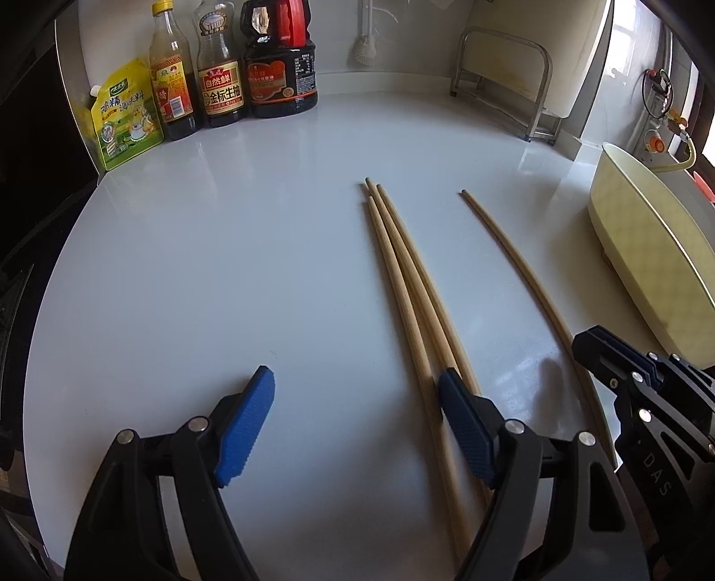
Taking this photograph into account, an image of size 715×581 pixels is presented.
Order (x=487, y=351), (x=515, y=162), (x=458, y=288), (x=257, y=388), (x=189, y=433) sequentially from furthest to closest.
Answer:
(x=515, y=162) > (x=458, y=288) > (x=487, y=351) > (x=257, y=388) > (x=189, y=433)

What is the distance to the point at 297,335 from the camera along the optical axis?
13.6cm

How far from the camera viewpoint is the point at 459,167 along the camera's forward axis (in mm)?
234

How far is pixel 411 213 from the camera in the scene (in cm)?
19.0

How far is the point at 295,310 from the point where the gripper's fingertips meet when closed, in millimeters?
46

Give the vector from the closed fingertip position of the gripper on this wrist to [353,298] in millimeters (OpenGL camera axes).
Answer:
(-1, 35, -18)

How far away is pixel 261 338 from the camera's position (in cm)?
13.5

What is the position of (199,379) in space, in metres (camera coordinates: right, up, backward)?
(-0.081, -0.041, -0.121)

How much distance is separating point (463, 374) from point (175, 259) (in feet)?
0.648

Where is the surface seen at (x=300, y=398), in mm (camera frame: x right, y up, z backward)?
(-26, -46, -119)

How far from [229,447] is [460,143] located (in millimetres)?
347

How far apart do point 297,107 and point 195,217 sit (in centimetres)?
23.4

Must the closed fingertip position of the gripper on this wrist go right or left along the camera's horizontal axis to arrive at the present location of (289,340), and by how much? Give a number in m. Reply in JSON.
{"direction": "left", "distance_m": 0.033}

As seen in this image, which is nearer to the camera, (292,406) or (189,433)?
(189,433)

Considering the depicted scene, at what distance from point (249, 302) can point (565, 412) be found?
0.628 ft

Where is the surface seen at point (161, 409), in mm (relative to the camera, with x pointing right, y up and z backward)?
(-103, -58, -109)

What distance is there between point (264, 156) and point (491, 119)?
1.231 ft

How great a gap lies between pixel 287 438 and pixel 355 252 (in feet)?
0.368

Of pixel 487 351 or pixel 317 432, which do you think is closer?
pixel 317 432

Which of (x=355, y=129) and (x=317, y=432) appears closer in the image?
(x=317, y=432)

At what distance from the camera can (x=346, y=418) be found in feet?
0.376

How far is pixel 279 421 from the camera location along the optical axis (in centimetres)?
11.3

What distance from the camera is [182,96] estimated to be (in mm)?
245

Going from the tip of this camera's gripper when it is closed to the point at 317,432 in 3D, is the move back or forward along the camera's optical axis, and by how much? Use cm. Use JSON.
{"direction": "back", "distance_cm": 2.0}

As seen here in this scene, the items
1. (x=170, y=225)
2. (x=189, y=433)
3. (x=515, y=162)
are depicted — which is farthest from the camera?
(x=515, y=162)

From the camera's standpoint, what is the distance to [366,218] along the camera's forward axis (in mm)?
185

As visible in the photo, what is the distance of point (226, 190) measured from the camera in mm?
208
